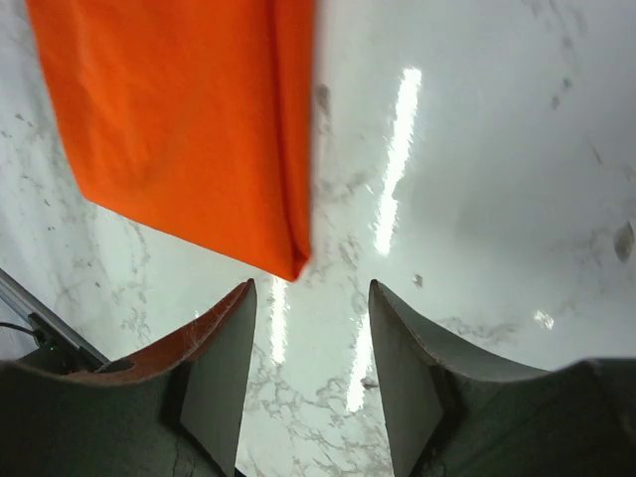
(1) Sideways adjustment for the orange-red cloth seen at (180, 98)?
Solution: Left: 2.7 inches
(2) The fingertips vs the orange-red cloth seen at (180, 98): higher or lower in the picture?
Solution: Lower
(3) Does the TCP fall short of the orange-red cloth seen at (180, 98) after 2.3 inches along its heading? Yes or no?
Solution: Yes
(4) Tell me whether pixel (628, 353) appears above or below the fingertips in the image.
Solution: Below
